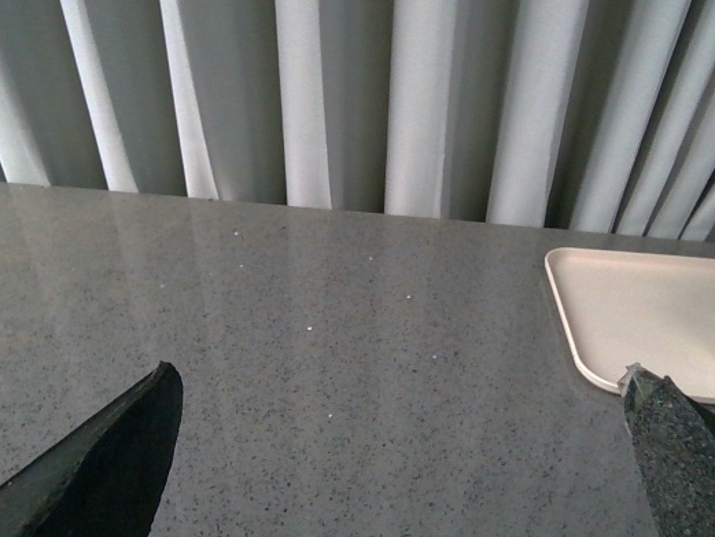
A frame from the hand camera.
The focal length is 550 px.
Find the depth of pixel (239, 46). Answer in cm. Round it. Tell me briefly. 62 centimetres.
Depth-wise, pixel (40, 230) or pixel (115, 412): which comes first? Tell me briefly. Pixel (115, 412).
How far back from the lens is pixel (255, 286) in cm? Round it. Tell me briefly. Maybe 55 centimetres.
